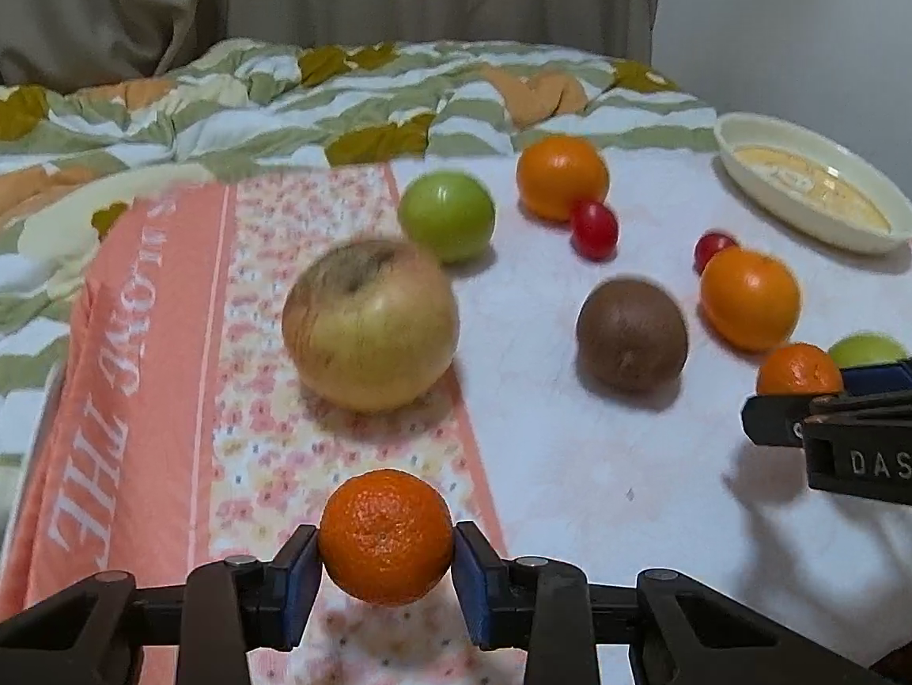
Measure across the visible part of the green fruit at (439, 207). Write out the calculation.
Physical size ~ 5.2 cm
Endpoints: (409, 185), (489, 242)
Size in pixels = sqrt((489 - 409)**2 + (242 - 185)**2) = 98 px
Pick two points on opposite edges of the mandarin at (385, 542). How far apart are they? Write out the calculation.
Physical size ~ 3.4 cm
Endpoints: (385, 469), (385, 606)
Size in pixels = 606 - 469 = 137 px
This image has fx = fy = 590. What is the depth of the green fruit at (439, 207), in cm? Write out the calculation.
Distance from the camera = focal length * physical size / size in pixels = 590 * 5.2 / 98 = 31.3 cm
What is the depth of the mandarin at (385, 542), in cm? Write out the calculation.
Distance from the camera = focal length * physical size / size in pixels = 590 * 3.4 / 137 = 14.6 cm
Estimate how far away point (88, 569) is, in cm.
18.2
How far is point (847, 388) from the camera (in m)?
0.17
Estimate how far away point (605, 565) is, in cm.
20.0
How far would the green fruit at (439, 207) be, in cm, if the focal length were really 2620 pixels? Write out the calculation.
Distance from the camera = focal length * physical size / size in pixels = 2620 * 5.2 / 98 = 139.0 cm
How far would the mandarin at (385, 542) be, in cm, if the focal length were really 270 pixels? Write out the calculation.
Distance from the camera = focal length * physical size / size in pixels = 270 * 3.4 / 137 = 6.7 cm
